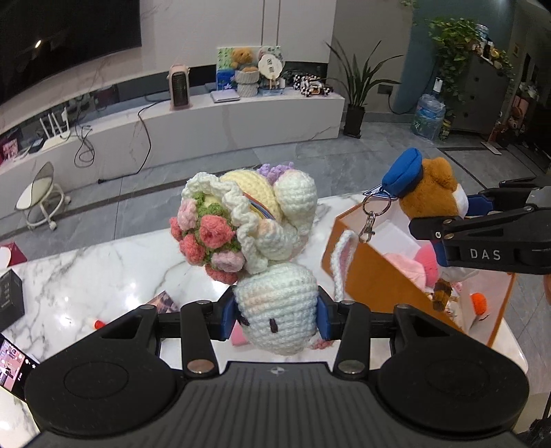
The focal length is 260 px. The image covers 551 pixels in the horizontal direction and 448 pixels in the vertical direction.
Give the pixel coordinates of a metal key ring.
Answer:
[375,214]

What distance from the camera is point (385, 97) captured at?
187.7 centimetres

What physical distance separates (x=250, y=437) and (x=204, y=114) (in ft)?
4.644

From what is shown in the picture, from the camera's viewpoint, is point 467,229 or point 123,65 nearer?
point 467,229

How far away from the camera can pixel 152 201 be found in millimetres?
1130

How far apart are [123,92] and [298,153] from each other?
1187mm

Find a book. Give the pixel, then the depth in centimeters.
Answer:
(162, 300), 34.4 centimeters

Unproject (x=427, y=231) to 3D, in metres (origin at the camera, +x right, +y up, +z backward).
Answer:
(0.114, -0.001, -0.169)

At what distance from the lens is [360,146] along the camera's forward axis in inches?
64.50

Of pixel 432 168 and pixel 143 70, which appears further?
pixel 143 70

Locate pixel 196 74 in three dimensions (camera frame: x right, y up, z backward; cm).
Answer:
(-49.5, 96.2, -131.4)

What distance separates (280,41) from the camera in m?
1.286

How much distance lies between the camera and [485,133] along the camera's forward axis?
219.4cm

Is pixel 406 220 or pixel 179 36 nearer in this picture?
pixel 406 220

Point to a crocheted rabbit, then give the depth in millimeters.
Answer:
(262, 234), 119 millimeters

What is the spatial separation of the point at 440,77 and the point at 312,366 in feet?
8.673

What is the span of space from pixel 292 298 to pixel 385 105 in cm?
234.5

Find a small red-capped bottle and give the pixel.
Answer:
[98,323]

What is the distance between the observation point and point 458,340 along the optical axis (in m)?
0.060

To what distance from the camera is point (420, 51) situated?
1.569 meters

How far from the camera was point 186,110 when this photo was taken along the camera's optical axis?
117.6 centimetres
